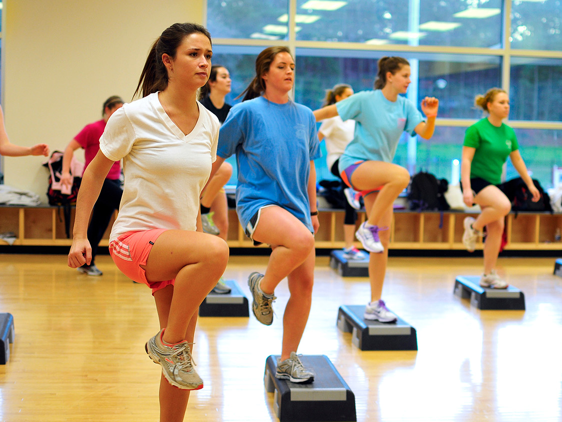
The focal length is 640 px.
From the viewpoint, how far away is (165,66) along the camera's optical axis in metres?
2.04

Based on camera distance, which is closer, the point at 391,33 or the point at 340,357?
the point at 340,357

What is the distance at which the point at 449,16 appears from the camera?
7.77m

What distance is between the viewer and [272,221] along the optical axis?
2.65 m

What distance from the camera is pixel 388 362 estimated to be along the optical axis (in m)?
3.40

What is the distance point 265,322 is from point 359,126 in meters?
1.51

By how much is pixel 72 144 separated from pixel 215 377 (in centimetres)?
300

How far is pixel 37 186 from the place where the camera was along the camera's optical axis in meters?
7.14

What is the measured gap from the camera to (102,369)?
321cm

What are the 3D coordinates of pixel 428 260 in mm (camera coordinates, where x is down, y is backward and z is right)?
(567, -7251, 1703)

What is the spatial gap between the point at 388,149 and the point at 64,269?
3.75 meters

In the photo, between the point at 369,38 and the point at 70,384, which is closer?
the point at 70,384

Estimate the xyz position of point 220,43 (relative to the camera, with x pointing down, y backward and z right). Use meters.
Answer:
(-1.94, -7.38, -0.70)

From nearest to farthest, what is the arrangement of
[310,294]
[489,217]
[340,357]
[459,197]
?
[310,294], [340,357], [489,217], [459,197]

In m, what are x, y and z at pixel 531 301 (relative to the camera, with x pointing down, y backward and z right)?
(0.73, -5.03, 2.02)

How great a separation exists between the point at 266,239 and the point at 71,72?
5.24 metres

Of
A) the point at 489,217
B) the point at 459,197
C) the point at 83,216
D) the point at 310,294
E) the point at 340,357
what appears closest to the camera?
the point at 83,216

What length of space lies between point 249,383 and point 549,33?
6762mm

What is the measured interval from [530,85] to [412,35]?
166cm

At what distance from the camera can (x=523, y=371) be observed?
3.26 metres

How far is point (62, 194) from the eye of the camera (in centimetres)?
680

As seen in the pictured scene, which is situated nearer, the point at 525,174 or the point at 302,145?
the point at 302,145

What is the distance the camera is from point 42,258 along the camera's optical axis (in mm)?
6763
